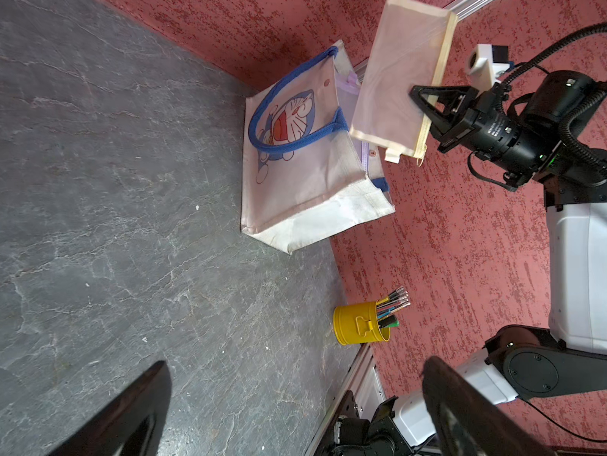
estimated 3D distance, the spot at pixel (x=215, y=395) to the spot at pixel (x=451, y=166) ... 70.2 cm
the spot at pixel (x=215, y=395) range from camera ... 33.4 cm
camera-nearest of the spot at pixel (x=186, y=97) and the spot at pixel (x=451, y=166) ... The spot at pixel (x=186, y=97)
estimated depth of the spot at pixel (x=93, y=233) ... 26.5 cm
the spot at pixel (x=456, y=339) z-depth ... 70.5 cm
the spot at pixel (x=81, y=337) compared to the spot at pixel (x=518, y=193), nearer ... The spot at pixel (x=81, y=337)
